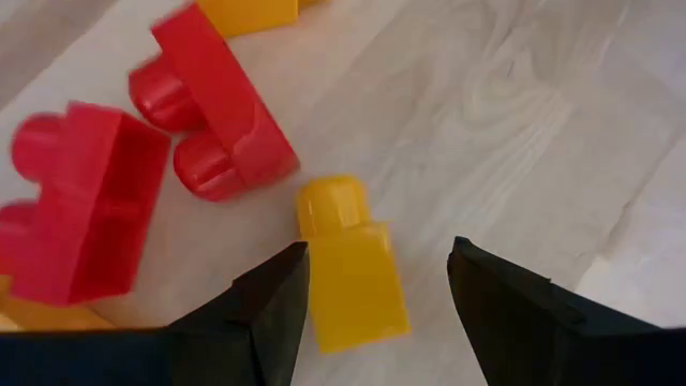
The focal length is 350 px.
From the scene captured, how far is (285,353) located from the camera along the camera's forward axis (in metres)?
0.077

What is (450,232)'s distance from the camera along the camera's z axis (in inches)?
6.06

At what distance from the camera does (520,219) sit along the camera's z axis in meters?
0.158

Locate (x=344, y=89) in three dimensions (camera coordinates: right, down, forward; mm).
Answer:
(0, -48, 157)

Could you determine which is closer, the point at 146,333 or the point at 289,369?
the point at 146,333

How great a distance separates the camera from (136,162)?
0.407ft

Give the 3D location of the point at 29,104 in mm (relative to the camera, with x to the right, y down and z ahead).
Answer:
(-128, -37, 140)

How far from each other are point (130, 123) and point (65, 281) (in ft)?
0.178

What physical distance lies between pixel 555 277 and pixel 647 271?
0.048 metres

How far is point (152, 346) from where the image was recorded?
0.113 ft

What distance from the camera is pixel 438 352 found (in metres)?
0.147

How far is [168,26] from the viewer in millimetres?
114

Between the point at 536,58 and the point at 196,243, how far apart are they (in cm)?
18.1

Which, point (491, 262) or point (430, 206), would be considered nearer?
point (491, 262)

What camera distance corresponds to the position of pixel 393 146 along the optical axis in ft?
0.513

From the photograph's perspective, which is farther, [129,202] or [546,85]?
[546,85]

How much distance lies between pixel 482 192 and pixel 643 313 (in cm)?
9.5

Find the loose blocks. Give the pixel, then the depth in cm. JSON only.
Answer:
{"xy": [343, 263], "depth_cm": 11.5}
